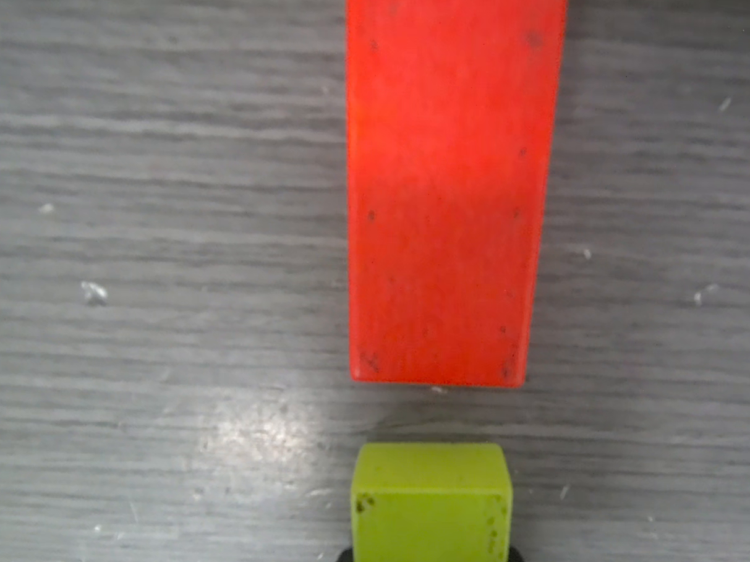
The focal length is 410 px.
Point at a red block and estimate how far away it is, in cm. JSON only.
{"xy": [454, 25], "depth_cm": 5.3}
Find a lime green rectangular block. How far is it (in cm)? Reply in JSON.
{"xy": [433, 494], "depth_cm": 7.6}
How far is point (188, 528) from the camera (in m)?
0.095
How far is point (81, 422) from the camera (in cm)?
8.7
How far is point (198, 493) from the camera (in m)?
0.092
